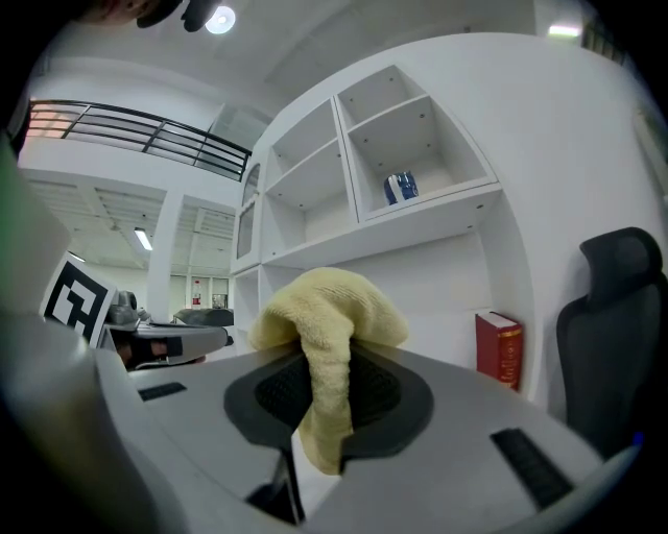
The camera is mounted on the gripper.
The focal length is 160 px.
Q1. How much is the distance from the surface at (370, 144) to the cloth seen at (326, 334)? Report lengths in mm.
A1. about 553 mm

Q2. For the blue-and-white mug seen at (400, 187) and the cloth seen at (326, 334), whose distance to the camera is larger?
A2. the blue-and-white mug

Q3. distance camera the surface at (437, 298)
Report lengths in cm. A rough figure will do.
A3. about 43 cm

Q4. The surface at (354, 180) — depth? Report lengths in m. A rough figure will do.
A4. about 0.35 m

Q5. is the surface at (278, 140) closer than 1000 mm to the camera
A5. yes

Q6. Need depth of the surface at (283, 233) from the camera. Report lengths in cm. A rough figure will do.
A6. about 67 cm

